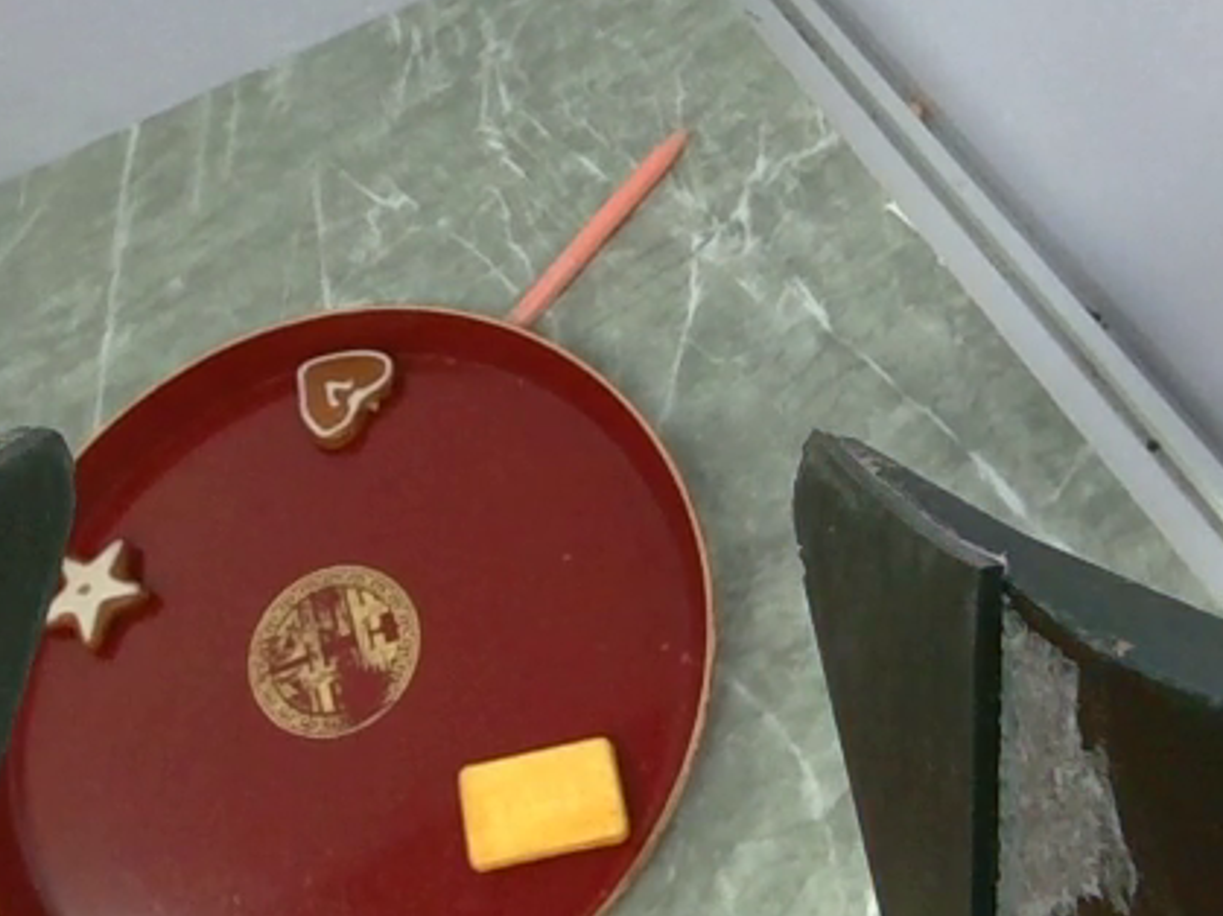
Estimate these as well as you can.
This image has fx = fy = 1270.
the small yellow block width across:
0.03m
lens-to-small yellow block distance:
0.44m
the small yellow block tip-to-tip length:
0.05m
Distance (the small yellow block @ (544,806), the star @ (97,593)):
0.21m
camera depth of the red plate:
0.46m
